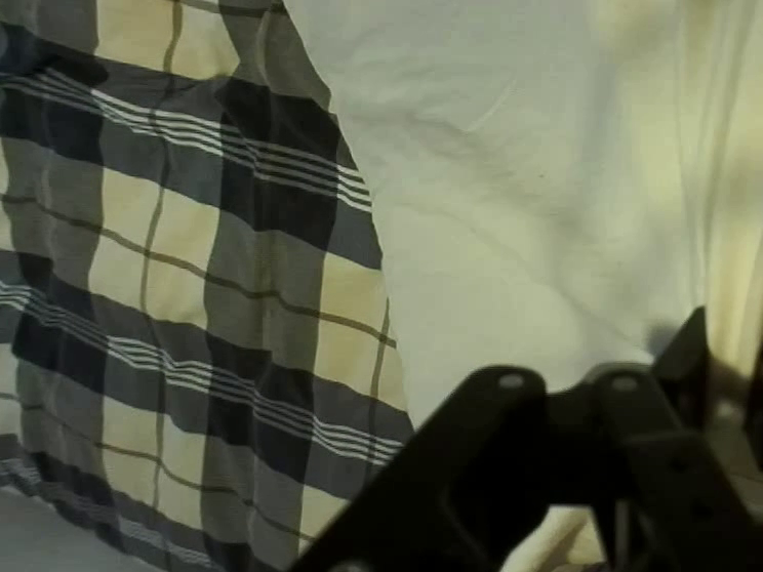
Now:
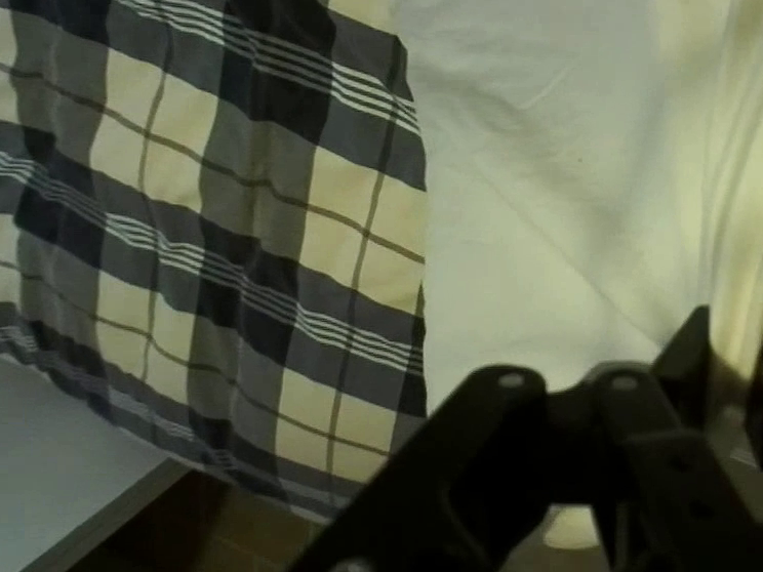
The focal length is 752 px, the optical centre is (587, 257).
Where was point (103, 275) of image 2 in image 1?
[107, 400]
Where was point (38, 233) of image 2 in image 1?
[37, 361]
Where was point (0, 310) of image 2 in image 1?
[1, 442]
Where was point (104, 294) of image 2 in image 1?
[108, 420]
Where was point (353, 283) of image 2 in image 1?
[371, 391]
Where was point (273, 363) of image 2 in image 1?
[291, 480]
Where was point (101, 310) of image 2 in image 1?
[106, 436]
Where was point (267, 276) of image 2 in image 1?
[279, 389]
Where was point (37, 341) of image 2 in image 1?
[41, 473]
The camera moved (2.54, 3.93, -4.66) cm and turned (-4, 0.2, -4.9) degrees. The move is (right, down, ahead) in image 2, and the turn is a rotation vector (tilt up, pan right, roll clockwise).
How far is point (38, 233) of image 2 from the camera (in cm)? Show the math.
Match in image 1: (37, 361)
Lens distortion: small
Without the rotation = (37, 361) rotated by (4, -0.2, 4.9) degrees = (31, 261)
Parallax in y = 261 - 233 = 28 px
Pixels from centre = 261 - 257 = 4 px
Depth = (focal length * move down - pixels from centre * move ahead) / parallax = (752 * 3.93 - 4 * (-4.66)) / 28 = (2955.36 - (-18.64)) / 28 = 2974 / 28 = 106.2 cm
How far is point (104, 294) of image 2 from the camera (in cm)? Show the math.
Match in image 1: (108, 420)
Lens distortion: small
Without the rotation = (108, 420) rotated by (4, -0.2, 4.9) degrees = (100, 325)
Parallax in y = 325 - 294 = 31 px
Pixels from centre = 325 - 257 = 68 px
Depth = (focal length * move down - pixels from centre * move ahead) / parallax = (752 * 3.93 - 68 * (-4.66)) / 31 = (2955.36 - (-316.88)) / 31 = 3272.24 / 31 = 105.6 cm
